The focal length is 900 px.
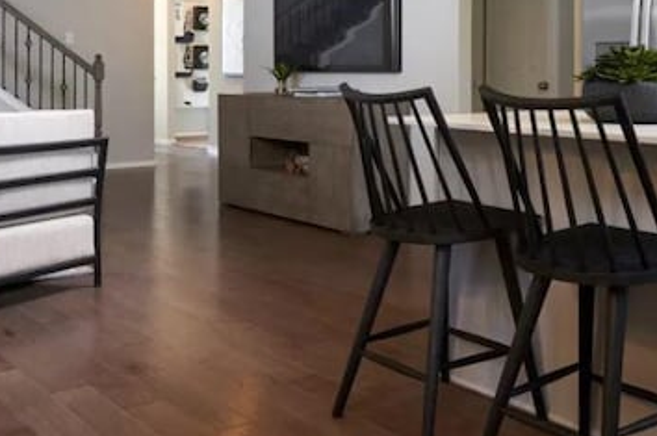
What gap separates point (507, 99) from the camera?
6.63ft

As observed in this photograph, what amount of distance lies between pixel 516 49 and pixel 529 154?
4267mm

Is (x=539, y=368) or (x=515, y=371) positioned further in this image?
(x=539, y=368)

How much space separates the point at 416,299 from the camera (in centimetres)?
404

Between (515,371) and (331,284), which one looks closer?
(515,371)

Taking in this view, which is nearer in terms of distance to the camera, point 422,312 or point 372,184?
point 372,184

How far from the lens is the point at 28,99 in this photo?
9018mm

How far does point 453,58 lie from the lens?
551 centimetres

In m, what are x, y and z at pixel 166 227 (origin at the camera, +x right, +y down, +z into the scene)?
(-1.06, 0.06, 6.01)

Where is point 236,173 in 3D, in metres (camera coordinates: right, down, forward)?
(-0.68, -0.34, 6.76)

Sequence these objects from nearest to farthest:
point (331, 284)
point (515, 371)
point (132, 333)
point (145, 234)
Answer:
point (515, 371) < point (132, 333) < point (331, 284) < point (145, 234)

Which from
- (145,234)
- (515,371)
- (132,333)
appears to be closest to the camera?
(515,371)

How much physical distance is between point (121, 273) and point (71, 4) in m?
5.53

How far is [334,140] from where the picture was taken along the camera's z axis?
18.9 feet

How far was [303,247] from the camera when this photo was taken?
5323 mm

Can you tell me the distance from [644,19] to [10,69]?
6625 mm

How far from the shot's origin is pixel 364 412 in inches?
109

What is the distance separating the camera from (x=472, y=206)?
2716 millimetres

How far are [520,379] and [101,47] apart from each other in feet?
25.4

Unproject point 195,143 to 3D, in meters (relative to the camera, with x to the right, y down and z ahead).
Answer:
(-1.83, -1.03, 12.50)

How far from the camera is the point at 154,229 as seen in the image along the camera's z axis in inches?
233

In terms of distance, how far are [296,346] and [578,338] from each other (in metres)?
1.24

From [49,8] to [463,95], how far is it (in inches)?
212
